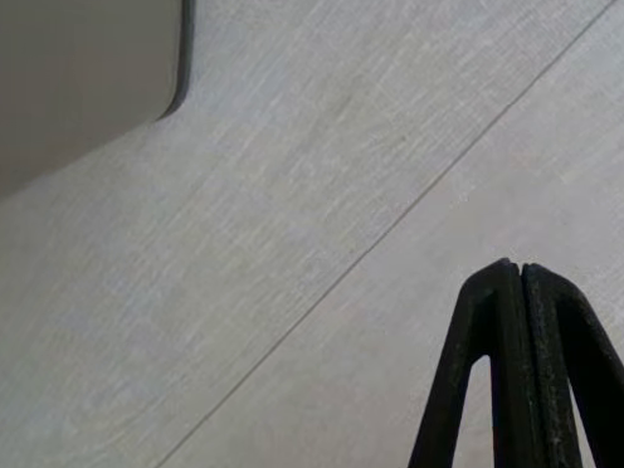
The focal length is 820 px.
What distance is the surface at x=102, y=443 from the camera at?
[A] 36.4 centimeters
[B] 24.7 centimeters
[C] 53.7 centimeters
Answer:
C
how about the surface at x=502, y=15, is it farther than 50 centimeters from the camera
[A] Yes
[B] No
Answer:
B
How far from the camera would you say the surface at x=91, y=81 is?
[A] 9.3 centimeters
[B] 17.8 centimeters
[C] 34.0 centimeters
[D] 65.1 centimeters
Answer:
C
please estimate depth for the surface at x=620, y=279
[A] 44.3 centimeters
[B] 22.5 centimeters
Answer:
A
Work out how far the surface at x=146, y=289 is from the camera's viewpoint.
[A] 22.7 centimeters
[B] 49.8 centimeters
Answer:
B
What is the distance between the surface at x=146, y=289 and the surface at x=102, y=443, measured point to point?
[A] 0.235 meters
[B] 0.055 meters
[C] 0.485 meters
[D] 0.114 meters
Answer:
D
